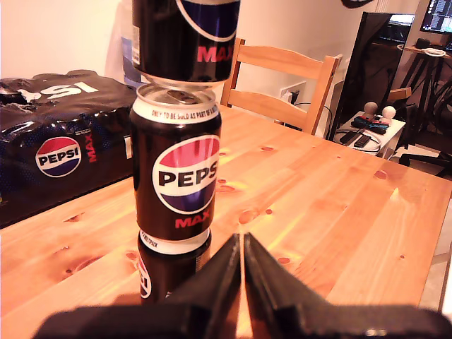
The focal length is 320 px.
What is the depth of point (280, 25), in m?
1.312
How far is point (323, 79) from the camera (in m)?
0.833
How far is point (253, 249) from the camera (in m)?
0.113
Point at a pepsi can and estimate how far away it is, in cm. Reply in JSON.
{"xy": [184, 38], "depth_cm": 17.6}
